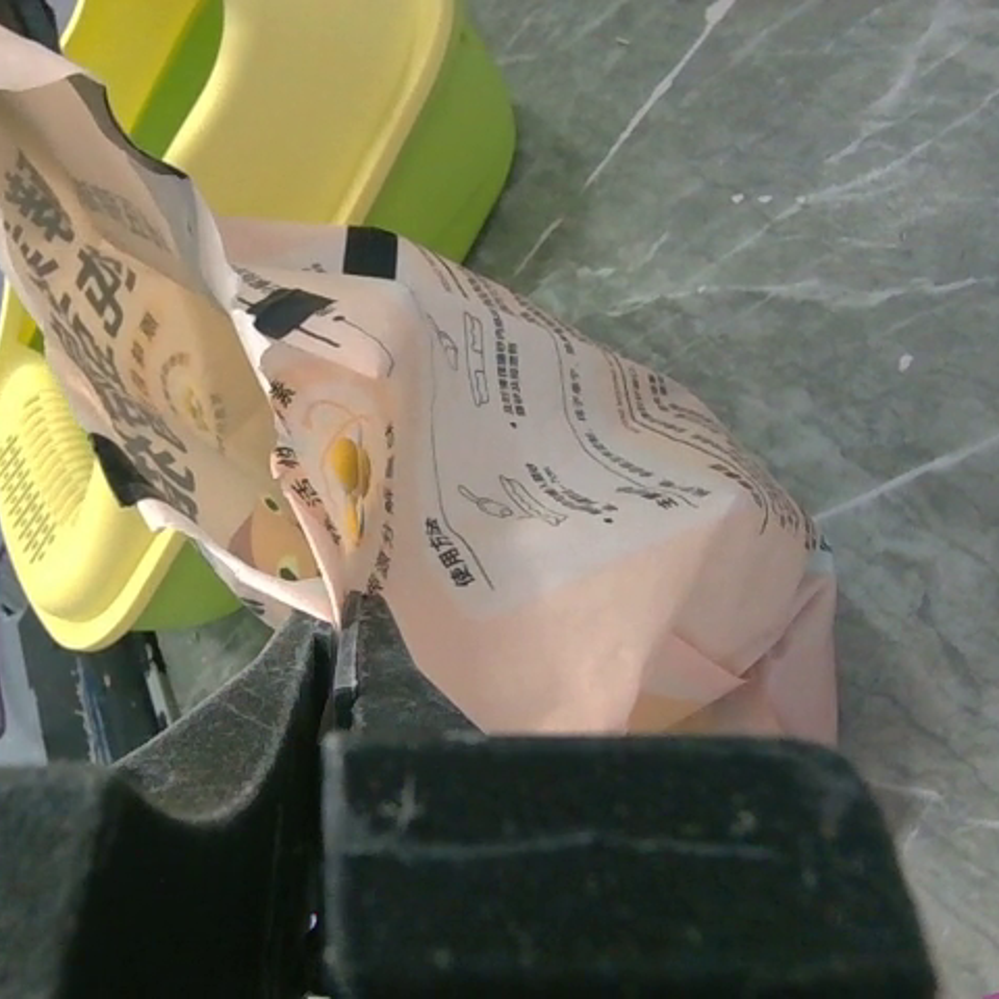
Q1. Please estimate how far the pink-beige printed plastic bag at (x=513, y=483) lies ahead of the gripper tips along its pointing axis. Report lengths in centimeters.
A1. I'd say 3.8 centimeters.

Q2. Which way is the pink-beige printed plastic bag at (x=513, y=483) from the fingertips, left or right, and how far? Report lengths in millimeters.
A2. Around 31 millimeters right.

